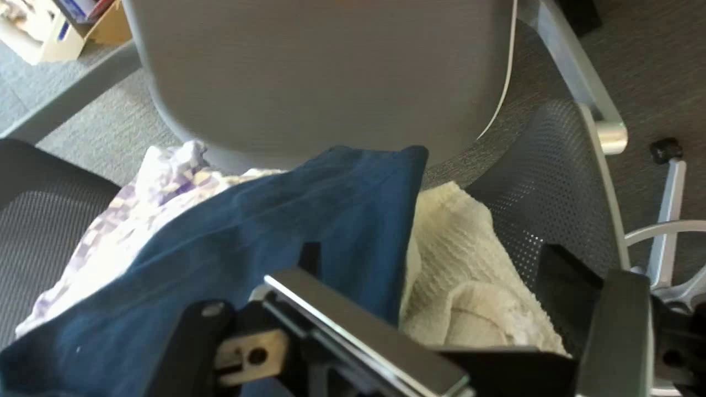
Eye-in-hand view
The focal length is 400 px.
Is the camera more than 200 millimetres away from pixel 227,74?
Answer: Yes
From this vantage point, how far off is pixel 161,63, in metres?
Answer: 0.530 metres
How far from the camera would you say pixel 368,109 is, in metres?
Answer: 0.487 metres
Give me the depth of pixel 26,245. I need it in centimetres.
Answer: 35.1 centimetres
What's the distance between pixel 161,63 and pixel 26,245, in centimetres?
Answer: 28.4 centimetres
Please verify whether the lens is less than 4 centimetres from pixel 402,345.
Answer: No
